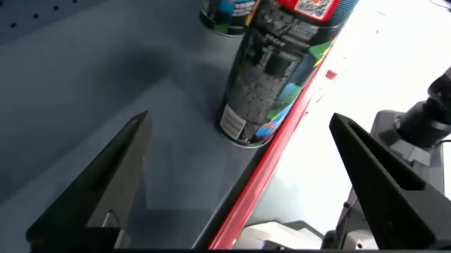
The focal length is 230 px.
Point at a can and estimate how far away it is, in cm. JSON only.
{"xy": [294, 25], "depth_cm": 12.7}
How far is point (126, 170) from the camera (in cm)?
9.1
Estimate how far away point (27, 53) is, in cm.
24.2
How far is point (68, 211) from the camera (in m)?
0.07
